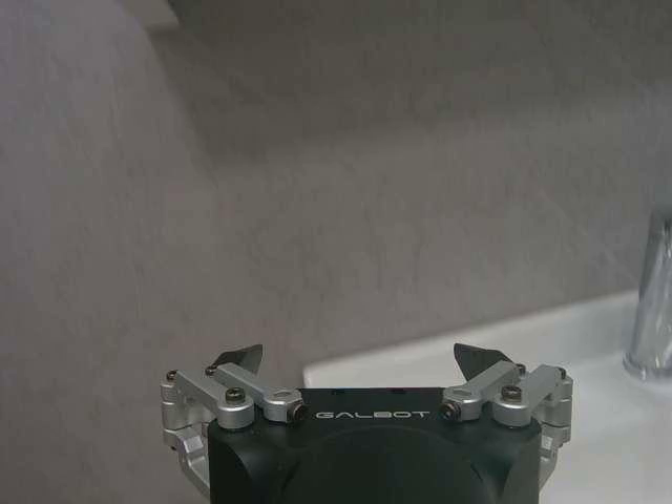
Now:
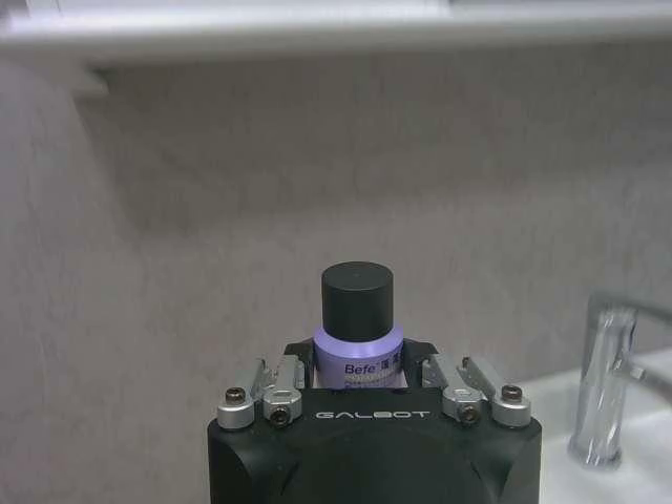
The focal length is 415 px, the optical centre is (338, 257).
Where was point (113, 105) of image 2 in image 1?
[185, 37]
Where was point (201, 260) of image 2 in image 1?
[270, 186]
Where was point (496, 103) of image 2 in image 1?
[555, 16]
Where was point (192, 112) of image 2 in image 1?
[257, 40]
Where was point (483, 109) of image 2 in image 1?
[542, 23]
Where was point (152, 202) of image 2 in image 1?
[224, 130]
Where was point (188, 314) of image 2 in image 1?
[260, 238]
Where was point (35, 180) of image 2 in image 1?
[119, 113]
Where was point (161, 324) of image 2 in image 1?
[235, 248]
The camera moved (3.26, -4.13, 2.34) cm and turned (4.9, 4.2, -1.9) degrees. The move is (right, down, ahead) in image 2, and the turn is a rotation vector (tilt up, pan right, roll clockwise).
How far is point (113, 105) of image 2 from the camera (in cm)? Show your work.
Match in image 1: (185, 37)
Lens distortion: small
With the camera's turn undone = (185, 37) rotated by (-4.9, -4.2, 1.9) degrees = (163, 70)
Disparity in x = 163 - 113 = 50 px
Pixels from centre = 163 - 338 = -175 px
Depth = (focal length * move right - pixels from centre * move ahead) / disparity = (415 * 3.26 - (-175) * 2.34) / 50 = (1352.9 - (-409.5)) / 50 = 1762.4 / 50 = 35.2 cm
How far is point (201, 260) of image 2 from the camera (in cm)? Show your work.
Match in image 1: (270, 186)
Lens distortion: small
With the camera's turn undone = (270, 186) rotated by (-4.9, -4.2, 1.9) degrees = (241, 219)
Disparity in y = 219 - 260 = -41 px
Pixels from centre = 219 - 257 = -38 px
Depth = (focal length * move down - pixels from centre * move ahead) / disparity = (415 * (-4.13) - (-38) * 2.34) / (-41) = (-1713.95 - (-88.92)) / (-41) = -1625.03 / (-41) = 39.6 cm
